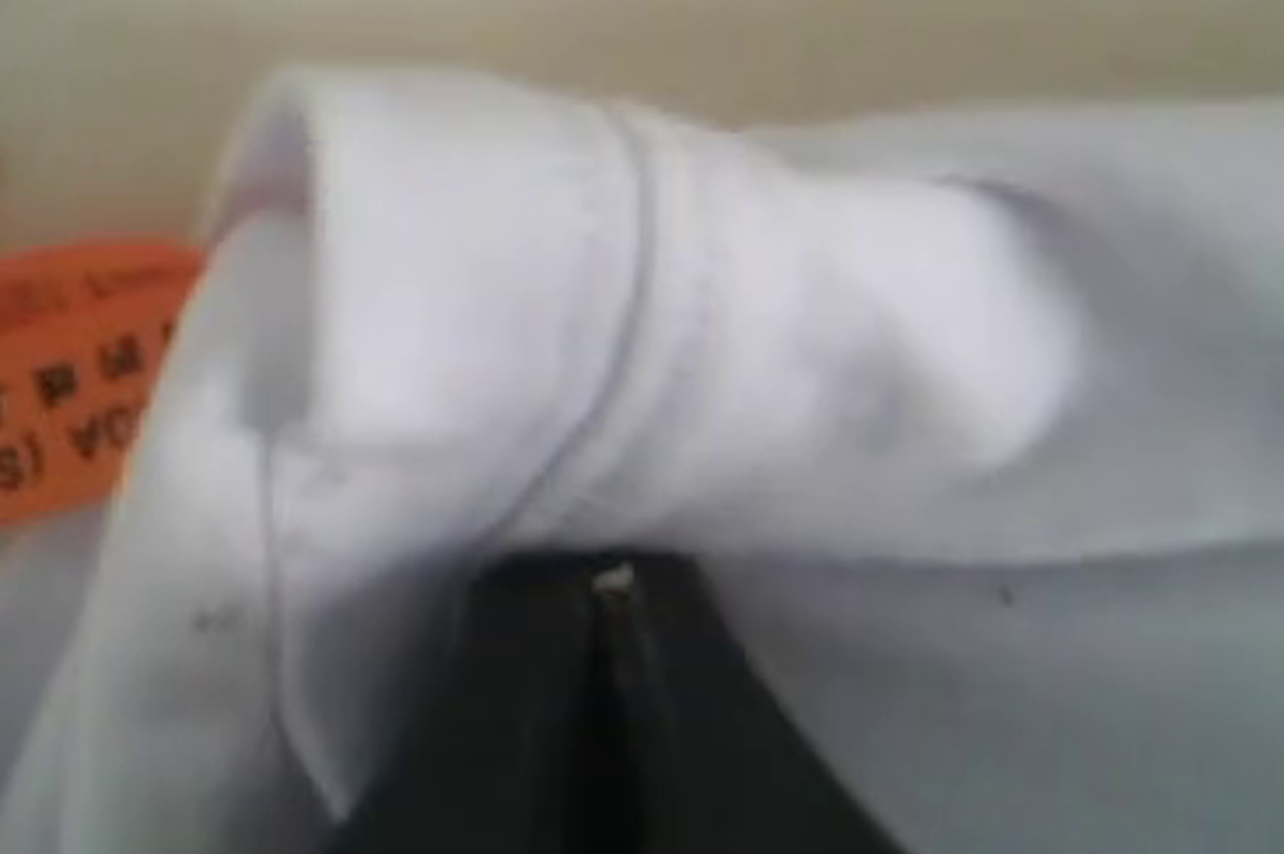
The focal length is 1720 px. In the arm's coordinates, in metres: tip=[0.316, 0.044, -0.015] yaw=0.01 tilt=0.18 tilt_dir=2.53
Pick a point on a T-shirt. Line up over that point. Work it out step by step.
T-shirt: pixel (788, 337)
Going straight down, the gripper lands at: (606, 637)
Gap right in the picture ≈ 0.012 m
Gap up in the picture ≈ 0.027 m
Picture right, in the arm's axes = (cos(yaw), sin(yaw)) = (cos(0.01), sin(0.01)) = (1.000, 0.010)
Picture up, in the arm's axes = (-sin(yaw), cos(yaw)) = (-0.010, 1.000)
Move = gap right · picture right + gap up · picture up = 0.012 · (1.000, 0.010) + 0.027 · (-0.010, 1.000) = (0.012, 0.027) m
Goal = tip + move = (0.316, 0.044) + (0.012, 0.027) = (0.328, 0.071) m
Length of the move = √(0.012² + 0.027²) = 0.030 m
Lined up to begin with (within 0.02 m)? 0.030 ≥ 0.02, so no
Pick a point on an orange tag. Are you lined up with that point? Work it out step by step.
Orange tag: pixel (19, 390)
Going straight down, the gripper lands at: (606, 637)
Gap right in the picture ≈ -0.038 m
Gap up in the picture ≈ 0.021 m
Picture right, in the arm's axes = (cos(yaw), sin(yaw)) = (cos(0.01), sin(0.01)) = (1.000, 0.010)
Picture up, in the arm's axes = (-sin(yaw), cos(yaw)) = (-0.010, 1.000)
Move = gap right · picture right + gap up · picture up = -0.038 · (1.000, 0.010) + 0.021 · (-0.010, 1.000) = (-0.038, 0.021) m
Goal = tip + move = (0.316, 0.044) + (-0.038, 0.021) = (0.278, 0.065) m
Length of the move = √((-0.038)² + 0.021²) = 0.043 m
Lined up (within 0.02 m)? 0.043 ≥ 0.02, so no
